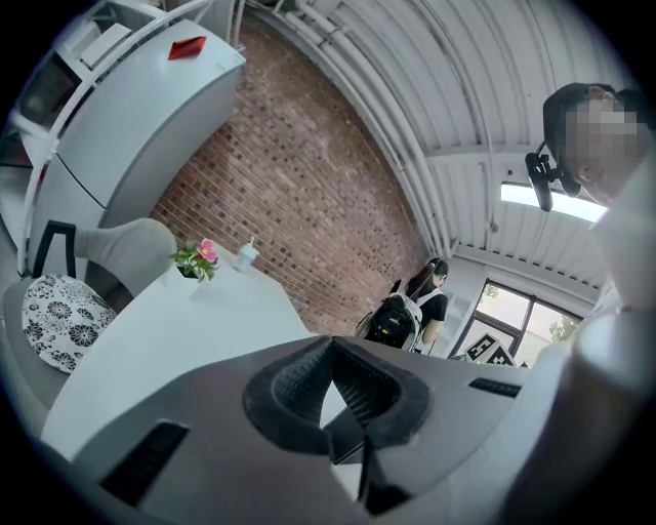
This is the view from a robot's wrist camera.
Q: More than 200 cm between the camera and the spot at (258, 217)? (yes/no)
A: No
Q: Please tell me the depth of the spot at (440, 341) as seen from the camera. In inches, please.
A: About 70.2 in
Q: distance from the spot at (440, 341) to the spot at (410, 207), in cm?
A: About 200.1 cm
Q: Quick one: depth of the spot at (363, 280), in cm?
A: About 192.4 cm
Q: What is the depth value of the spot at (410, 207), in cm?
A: About 206.5 cm
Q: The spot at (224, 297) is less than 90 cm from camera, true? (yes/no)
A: Yes
